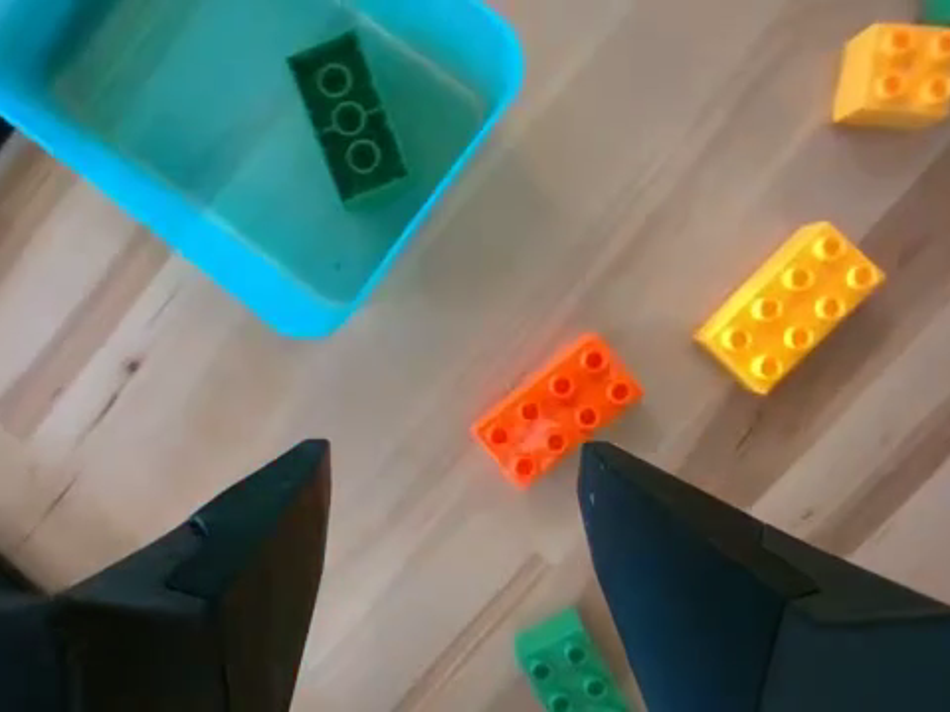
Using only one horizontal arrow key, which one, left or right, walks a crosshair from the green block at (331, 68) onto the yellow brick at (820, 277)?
right
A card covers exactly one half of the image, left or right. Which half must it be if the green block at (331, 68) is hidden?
left
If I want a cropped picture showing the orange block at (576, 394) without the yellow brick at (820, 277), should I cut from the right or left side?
right
